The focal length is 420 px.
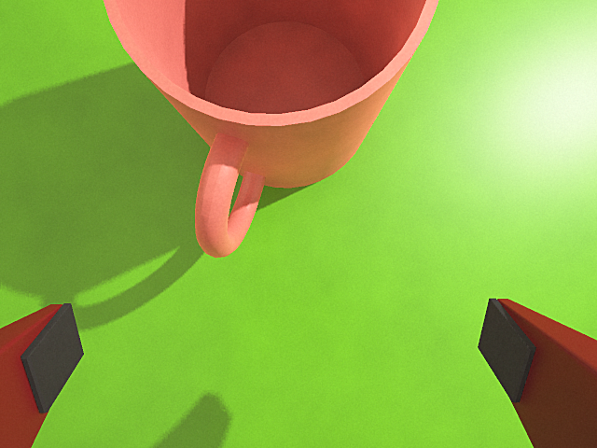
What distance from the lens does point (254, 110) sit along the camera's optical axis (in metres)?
0.208

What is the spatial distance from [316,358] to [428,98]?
0.142 meters

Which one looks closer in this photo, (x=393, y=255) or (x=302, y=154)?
(x=302, y=154)

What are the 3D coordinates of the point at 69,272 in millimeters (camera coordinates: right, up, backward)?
(-114, -24, -208)

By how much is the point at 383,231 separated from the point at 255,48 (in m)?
0.113

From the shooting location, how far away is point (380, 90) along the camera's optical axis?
0.105 meters

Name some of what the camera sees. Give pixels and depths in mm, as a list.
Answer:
- mug (270, 78): 208 mm

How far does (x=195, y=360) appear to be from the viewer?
205mm

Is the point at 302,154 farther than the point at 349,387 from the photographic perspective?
No

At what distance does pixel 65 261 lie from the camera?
0.208 meters

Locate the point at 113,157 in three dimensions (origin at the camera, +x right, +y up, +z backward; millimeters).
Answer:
(-94, 34, -211)

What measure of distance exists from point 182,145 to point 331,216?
0.274 ft

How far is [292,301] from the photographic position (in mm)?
206

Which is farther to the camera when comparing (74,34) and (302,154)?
(74,34)

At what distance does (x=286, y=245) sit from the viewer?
208 mm

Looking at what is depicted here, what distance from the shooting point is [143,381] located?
205 millimetres

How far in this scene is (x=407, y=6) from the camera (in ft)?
0.423
